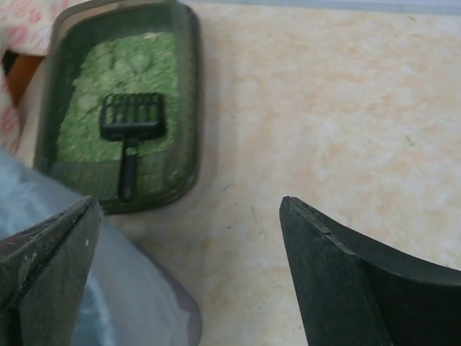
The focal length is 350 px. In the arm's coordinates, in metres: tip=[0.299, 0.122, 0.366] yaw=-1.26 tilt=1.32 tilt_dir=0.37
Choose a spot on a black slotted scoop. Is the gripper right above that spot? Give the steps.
Black slotted scoop: at (132, 114)
Spot straight below the gripper: (253, 281)
Error right in the picture ≈ -0.157 m
Error up in the picture ≈ 0.230 m
Picture right, in the arm's axes = (cos(yaw), sin(yaw)) = (cos(-1.26), sin(-1.26)) = (0.306, -0.952)
Picture up, in the arm's axes = (-sin(yaw), cos(yaw)) = (0.952, 0.306)
Move = error right × picture right + error up × picture up = -0.157 × (0.306, -0.952) + 0.230 × (0.952, 0.306) = (0.171, 0.220) m
New position = tip + move = (0.299, 0.122) + (0.171, 0.220) = (0.470, 0.342) m
Length of the move = √(0.171² + 0.220²) = 0.279 m
Lined up (within 0.02 m)? 0.279 ≥ 0.02, so no
